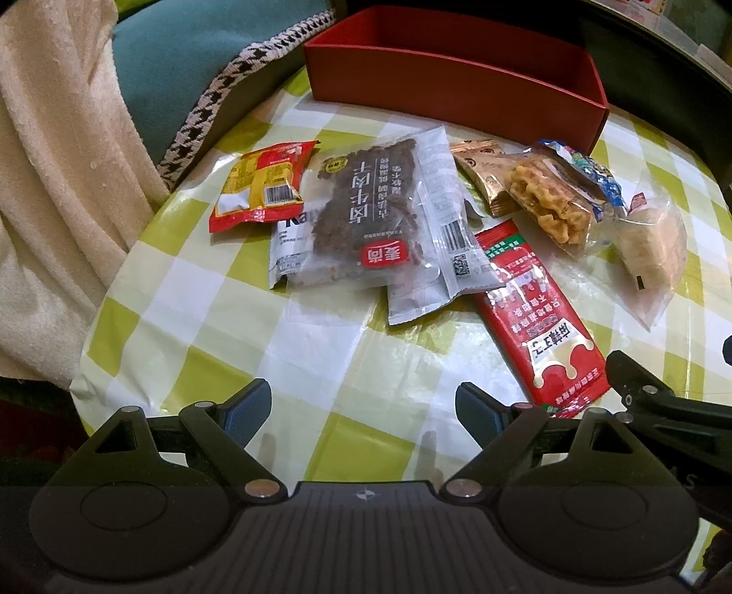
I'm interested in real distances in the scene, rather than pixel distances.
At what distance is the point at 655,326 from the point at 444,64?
0.277m

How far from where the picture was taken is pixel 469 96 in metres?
0.252

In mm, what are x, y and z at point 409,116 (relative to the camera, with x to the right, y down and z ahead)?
(43, -189, 294)

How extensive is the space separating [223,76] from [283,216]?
0.476ft

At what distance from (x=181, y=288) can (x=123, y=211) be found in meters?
0.094

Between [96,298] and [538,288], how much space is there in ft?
1.194

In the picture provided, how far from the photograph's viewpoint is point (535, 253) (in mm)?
227

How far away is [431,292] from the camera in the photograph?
205 millimetres

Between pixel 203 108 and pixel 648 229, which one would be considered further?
pixel 203 108

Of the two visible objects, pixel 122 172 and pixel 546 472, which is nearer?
pixel 546 472

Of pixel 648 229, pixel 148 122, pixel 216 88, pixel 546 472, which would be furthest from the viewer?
pixel 216 88

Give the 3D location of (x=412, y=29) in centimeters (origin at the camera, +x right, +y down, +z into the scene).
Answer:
(6.4, -37.9, 34.4)

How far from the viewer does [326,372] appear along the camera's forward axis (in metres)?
0.212

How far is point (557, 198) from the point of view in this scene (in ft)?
0.647

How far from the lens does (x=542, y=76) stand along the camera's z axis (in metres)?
0.326

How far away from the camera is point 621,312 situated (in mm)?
204

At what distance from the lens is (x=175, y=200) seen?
26.6 cm

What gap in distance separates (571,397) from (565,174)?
163 millimetres

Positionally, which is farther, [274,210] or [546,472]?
[274,210]

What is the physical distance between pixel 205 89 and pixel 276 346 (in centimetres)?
22.1

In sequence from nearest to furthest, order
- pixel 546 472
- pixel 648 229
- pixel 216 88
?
1. pixel 546 472
2. pixel 648 229
3. pixel 216 88

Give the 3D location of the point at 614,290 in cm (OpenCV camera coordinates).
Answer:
(19.0, -1.4, 21.0)

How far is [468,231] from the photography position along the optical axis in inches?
7.83
